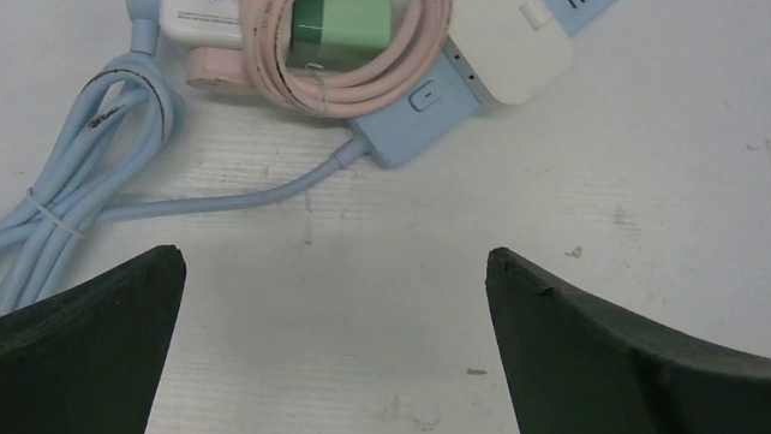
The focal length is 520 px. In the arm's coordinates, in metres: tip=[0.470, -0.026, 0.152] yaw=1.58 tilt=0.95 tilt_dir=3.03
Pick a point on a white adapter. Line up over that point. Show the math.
White adapter: at (510, 46)
Going straight down, the gripper lands at: (299, 242)
Error right in the image ~ 0.101 m
Error up in the image ~ 0.099 m
Image right, in the arm's axes = (cos(yaw), sin(yaw)) = (cos(1.58), sin(1.58)) = (-0.009, 1.000)
Image up, in the arm's axes = (-sin(yaw), cos(yaw)) = (-1.000, -0.009)
Move = error right * image right + error up * image up = 0.101 * (-0.009, 1.000) + 0.099 * (-1.000, -0.009) = (-0.100, 0.100) m
Goal = tip + move = (0.470, -0.026) + (-0.100, 0.100) = (0.370, 0.074) m
Length of the move = sqrt((-0.100)**2 + 0.100**2) = 0.141 m
Lined up already (within 0.02 m)? 0.141 >= 0.02, so no
